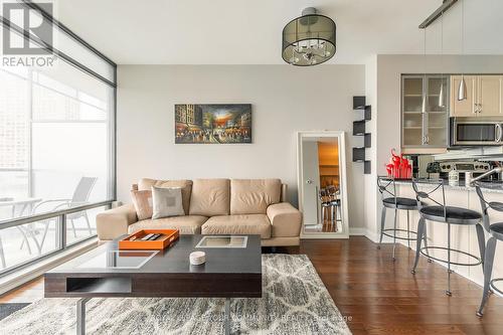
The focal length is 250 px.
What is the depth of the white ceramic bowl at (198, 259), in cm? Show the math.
Opposite edges: (189, 258), (206, 258)
True size ≈ 11.6 cm
Size in the image = 206 − 189 = 17 px
Distance from the camera = focal length × true size / size in the image = 250 × 11.6 / 17 = 170.6 cm
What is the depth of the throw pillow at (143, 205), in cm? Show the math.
Opposite edges: (141, 190), (145, 219)
True size ≈ 38.0 cm
Size in the image = √((145 − 141)² + (219 − 190)²) = 29 px
Distance from the camera = focal length × true size / size in the image = 250 × 38.0 / 29 = 327.6 cm
